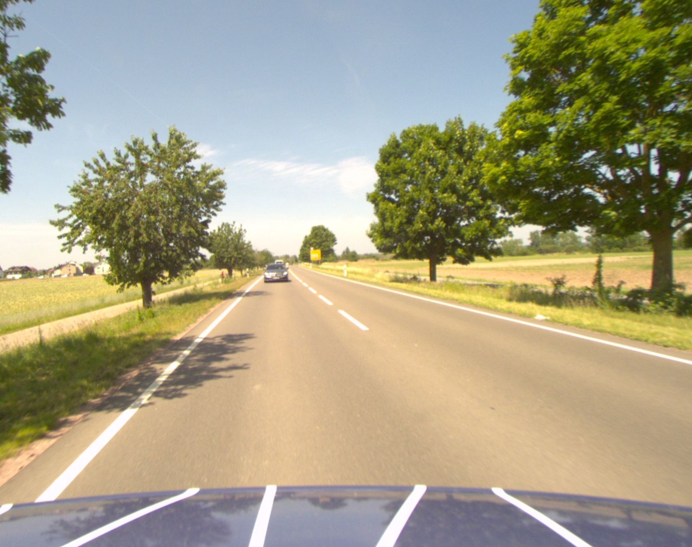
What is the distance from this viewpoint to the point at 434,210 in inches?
959

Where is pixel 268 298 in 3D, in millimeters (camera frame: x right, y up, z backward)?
(-3632, -1109, -19632)

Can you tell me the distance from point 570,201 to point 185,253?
1447cm

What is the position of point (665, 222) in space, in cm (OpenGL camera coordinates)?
(768, 127, -1241)

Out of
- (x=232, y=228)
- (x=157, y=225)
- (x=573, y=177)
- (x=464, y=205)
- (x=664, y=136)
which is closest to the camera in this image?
(x=664, y=136)

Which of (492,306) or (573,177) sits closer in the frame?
(573,177)

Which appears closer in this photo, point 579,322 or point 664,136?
point 664,136

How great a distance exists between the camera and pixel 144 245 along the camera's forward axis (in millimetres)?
16395

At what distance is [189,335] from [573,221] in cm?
1158

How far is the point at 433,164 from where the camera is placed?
25518 millimetres

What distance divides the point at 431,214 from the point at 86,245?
56.0ft

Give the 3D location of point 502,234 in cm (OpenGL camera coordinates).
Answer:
(796, 208, -2498)

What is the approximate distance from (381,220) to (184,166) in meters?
13.0

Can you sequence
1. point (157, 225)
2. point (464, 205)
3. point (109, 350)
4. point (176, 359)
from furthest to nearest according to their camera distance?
1. point (464, 205)
2. point (157, 225)
3. point (109, 350)
4. point (176, 359)

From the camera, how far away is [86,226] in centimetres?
1708

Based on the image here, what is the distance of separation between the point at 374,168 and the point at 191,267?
498 inches

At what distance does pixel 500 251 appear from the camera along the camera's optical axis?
26.9 metres

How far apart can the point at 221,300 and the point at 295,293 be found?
149 inches

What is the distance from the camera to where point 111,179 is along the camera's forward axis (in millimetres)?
18682

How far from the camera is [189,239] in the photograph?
704 inches

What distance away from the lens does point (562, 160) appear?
1127 cm

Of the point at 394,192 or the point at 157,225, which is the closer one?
the point at 157,225

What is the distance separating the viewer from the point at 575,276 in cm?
3917
